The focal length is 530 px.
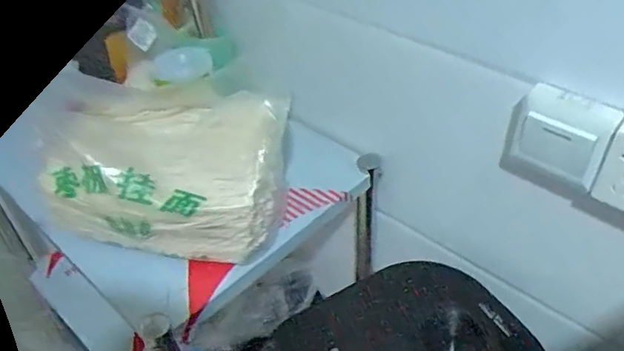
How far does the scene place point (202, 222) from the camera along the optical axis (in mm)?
586

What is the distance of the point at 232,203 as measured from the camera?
588 millimetres

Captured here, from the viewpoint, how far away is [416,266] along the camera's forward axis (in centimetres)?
66.7

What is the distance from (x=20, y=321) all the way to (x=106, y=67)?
79.8 centimetres

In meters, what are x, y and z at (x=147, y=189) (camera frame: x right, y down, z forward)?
(-0.177, 0.016, 0.576)

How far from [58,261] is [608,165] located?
3.917 feet

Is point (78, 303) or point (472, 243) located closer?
point (472, 243)

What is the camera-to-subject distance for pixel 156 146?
678 mm

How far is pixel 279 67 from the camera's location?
81.6 centimetres

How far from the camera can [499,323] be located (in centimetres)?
60.6

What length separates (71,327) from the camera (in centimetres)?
132.2

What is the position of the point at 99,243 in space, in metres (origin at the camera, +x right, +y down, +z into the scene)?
(-0.270, 0.087, 0.679)

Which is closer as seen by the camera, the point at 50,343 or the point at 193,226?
the point at 193,226

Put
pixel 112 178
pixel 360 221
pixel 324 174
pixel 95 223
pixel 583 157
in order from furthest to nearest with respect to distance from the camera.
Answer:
pixel 324 174
pixel 360 221
pixel 95 223
pixel 112 178
pixel 583 157

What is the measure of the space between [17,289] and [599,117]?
1.342m

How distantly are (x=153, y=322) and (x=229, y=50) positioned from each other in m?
0.414

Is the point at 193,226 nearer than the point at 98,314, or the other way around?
the point at 193,226

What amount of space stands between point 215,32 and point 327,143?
0.258m

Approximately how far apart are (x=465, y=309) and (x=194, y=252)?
32.4 centimetres

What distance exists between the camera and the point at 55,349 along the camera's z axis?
1.338 m

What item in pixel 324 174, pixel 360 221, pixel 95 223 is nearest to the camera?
pixel 95 223

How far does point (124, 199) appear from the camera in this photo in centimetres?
57.5

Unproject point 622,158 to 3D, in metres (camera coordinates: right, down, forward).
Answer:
(0.283, -0.016, 0.485)
